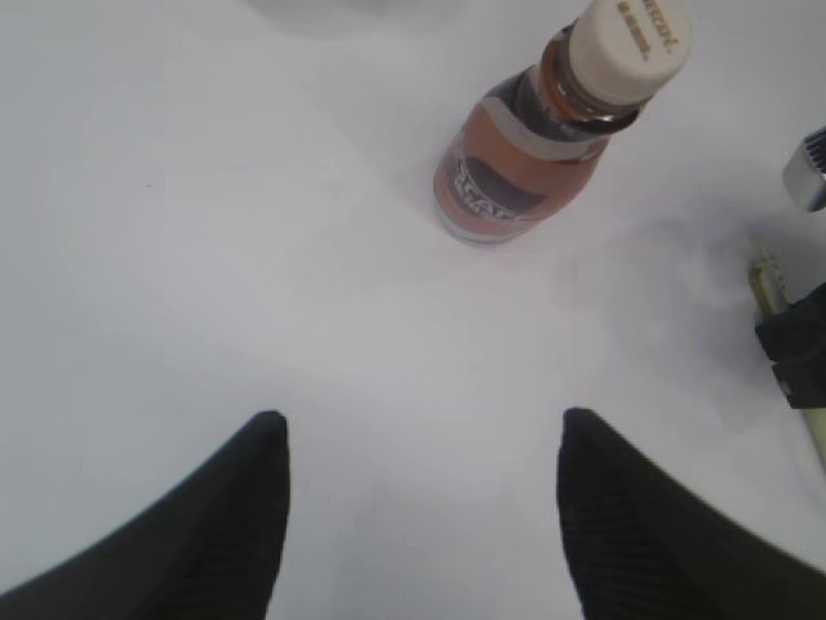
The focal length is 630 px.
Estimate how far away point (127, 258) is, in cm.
29.4
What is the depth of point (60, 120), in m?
0.30
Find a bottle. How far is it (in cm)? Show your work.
Location: (525, 151)
Opposite edges: (523, 73), (602, 151)
Apparent size = √((602 - 523)² + (151 - 73)²) = 111 px
Real size ≈ 3.9 cm
Depth = focal length · real size / apparent size = 630 · 3.9 / 111 = 22.1 cm
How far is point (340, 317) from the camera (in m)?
0.31
